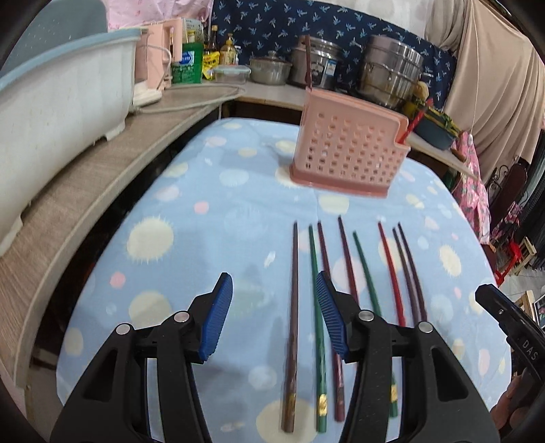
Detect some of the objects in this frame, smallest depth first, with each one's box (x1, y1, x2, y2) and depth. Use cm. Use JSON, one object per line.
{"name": "green chopstick", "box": [309, 225, 327, 433], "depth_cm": 16.9}
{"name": "red chopstick", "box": [378, 222, 406, 327], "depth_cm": 18.6}
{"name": "brown chopstick", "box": [392, 228, 419, 326], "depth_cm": 19.3}
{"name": "brown chopstick", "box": [338, 216, 359, 304], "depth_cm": 22.1}
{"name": "red chopstick", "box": [397, 97, 434, 144], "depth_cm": 25.9}
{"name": "pink plastic basket", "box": [290, 88, 410, 197], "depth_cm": 27.5}
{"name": "steel pot with lid", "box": [356, 36, 423, 110], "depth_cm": 56.9}
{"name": "clear plastic container", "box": [214, 65, 251, 84], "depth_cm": 65.0}
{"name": "steel pot with lid", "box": [289, 35, 343, 90], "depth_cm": 66.8}
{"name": "steel pot with lid", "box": [249, 51, 292, 86], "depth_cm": 70.2}

